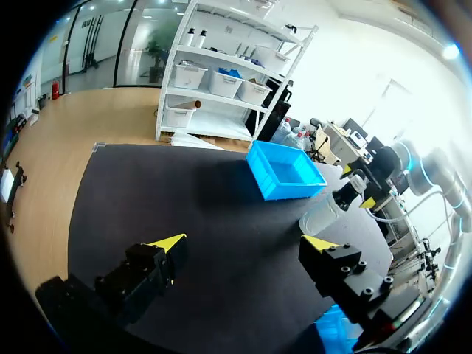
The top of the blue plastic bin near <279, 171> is 75 millimeters above the tabletop.
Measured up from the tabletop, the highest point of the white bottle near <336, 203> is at 195 millimeters.
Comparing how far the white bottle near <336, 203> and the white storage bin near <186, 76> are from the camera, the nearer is the white bottle.
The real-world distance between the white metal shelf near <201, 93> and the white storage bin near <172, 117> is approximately 357 millimeters.
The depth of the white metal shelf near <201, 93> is 1142 millimeters.
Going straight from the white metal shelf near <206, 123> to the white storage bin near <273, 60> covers 952 millimeters.
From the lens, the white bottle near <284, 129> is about 1861 millimeters away.
